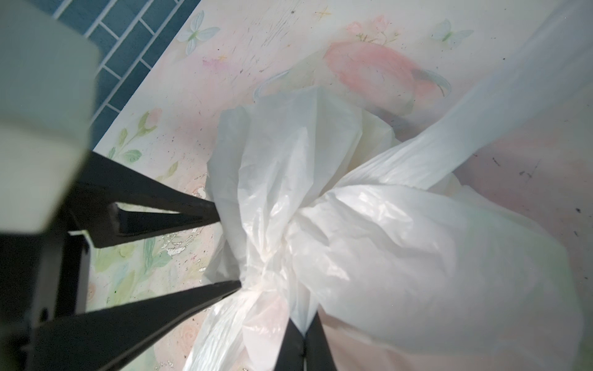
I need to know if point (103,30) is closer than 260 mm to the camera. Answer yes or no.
No
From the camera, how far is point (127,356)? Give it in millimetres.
74
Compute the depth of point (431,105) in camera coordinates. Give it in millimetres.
251
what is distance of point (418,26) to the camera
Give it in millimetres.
287
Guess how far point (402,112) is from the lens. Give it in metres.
0.260
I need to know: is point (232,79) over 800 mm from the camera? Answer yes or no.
No
